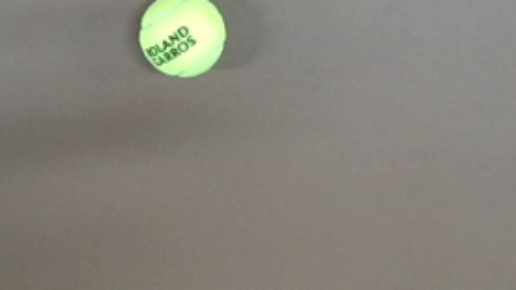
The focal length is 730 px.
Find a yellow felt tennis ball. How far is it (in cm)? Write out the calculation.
Pixel: (182, 34)
Endpoints: (139, 25), (225, 43)
Size in the image = sqrt((225 - 139)^2 + (43 - 25)^2) = 88 px
Actual size: about 6.9 cm
Distance from the camera = focal length * actual size / size in the image = 730 * 6.9 / 88 = 57.2 cm
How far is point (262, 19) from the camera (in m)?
0.614
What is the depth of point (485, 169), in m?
0.641
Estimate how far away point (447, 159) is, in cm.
64.0
